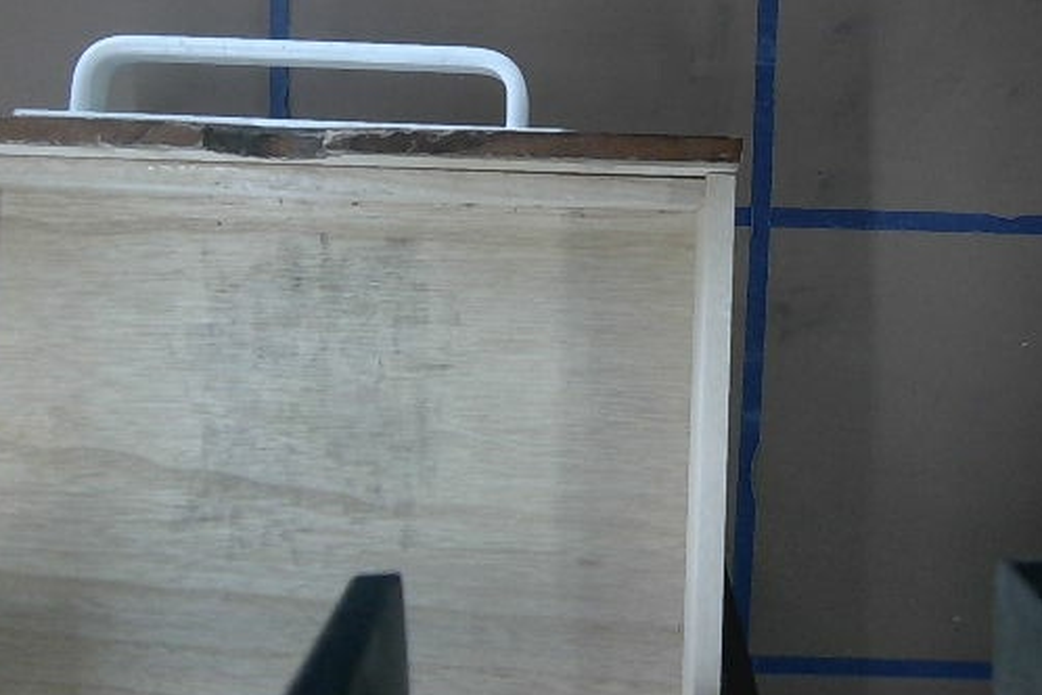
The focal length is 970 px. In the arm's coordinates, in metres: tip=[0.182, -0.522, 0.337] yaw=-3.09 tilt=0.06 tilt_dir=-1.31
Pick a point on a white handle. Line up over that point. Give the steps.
White handle: at (118, 51)
Spot straight below the gripper: (662, 359)
Gap right in the picture ≈ -0.194 m
Gap up in the picture ≈ 0.118 m
Picture right, in the arm's axes = (cos(yaw), sin(yaw)) = (cos(-3.09), sin(-3.09)) = (-0.999, -0.052)
Picture up, in the arm's axes = (-sin(yaw), cos(yaw)) = (0.052, -0.999)
Move = gap right × picture right + gap up × picture up = -0.194 × (-0.999, -0.052) + 0.118 × (0.052, -0.999) = (0.200, -0.108) m
New position = tip + move = (0.182, -0.522) + (0.200, -0.108) = (0.382, -0.630) m
Distance to move = √(0.200² + (-0.108)²) = 0.227 m
Lined up before moving (within 0.02 m)? 0.227 ≥ 0.02, so no
